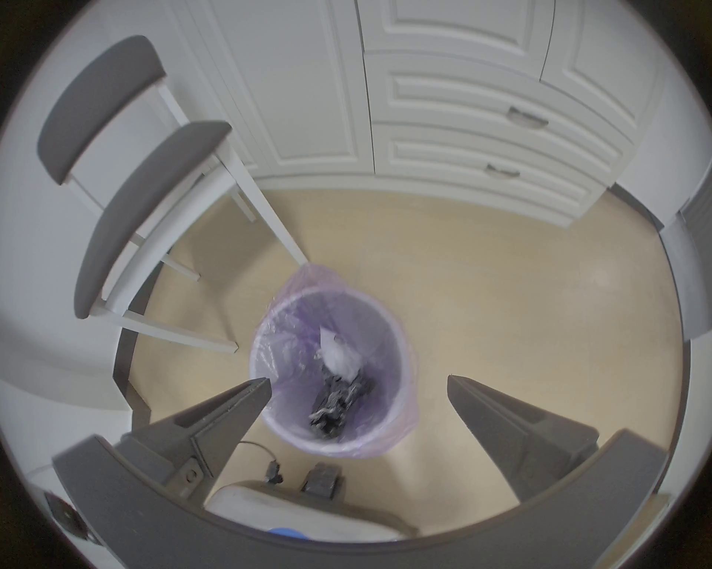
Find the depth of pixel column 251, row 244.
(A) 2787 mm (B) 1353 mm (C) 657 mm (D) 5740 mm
C

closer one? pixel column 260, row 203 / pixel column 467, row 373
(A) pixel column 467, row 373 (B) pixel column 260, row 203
B

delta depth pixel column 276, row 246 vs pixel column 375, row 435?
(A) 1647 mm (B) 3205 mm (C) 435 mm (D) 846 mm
C

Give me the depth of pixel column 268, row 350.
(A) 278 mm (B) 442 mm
A

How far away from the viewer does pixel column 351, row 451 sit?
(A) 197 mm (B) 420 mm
A

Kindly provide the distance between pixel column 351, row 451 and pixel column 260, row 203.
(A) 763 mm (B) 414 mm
B

